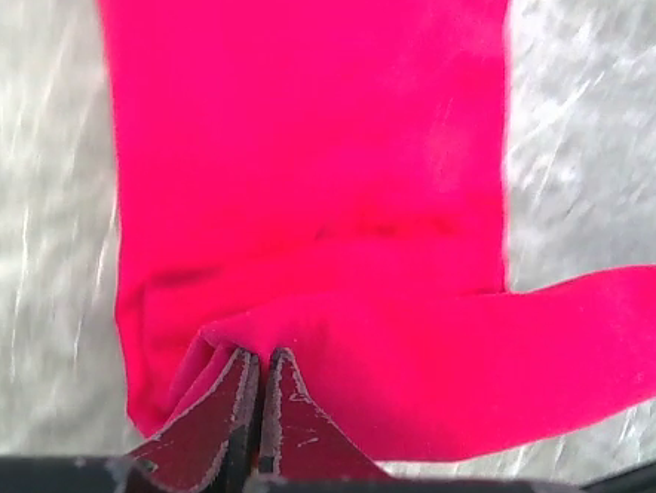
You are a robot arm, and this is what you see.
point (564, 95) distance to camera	37 cm
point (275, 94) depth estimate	26 cm
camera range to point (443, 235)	31 cm
